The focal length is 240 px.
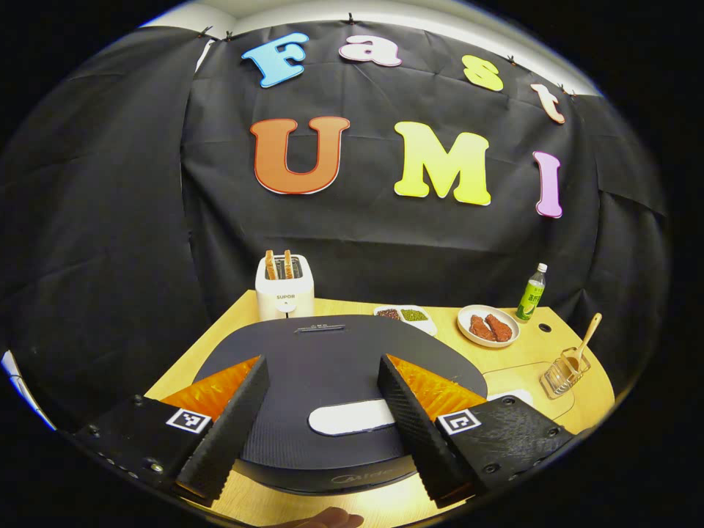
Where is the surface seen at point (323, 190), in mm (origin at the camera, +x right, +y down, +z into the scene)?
(-81, -242, 642)

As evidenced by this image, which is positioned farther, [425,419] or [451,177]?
[451,177]

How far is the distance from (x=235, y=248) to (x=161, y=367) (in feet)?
1.89

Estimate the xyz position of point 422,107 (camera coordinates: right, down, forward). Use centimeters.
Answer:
(23.7, -56.2, 55.9)

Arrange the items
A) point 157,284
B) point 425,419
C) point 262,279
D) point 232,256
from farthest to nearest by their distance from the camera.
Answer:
point 232,256, point 157,284, point 262,279, point 425,419

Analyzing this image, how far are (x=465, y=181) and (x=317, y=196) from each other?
1.535ft

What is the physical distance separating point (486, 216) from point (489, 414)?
766mm

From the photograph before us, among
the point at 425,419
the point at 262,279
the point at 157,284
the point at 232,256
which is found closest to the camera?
the point at 425,419

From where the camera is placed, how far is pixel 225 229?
67.9 cm

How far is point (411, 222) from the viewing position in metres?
0.69

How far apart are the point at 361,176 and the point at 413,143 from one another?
204mm

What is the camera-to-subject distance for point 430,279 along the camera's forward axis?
0.75 meters

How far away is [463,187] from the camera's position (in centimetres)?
64.3

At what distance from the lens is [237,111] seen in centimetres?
54.2

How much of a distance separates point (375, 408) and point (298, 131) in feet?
2.44

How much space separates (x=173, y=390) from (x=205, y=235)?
1.953 ft

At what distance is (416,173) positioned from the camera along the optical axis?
24.78 inches

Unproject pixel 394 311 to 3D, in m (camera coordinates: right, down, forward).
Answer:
(0.118, 0.145, 0.617)

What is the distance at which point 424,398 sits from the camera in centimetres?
9.4

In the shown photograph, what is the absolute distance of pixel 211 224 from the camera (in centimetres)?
67.8

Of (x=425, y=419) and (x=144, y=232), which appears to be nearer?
(x=425, y=419)

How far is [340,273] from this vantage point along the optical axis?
2.387 ft

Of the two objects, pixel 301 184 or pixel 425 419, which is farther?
pixel 301 184
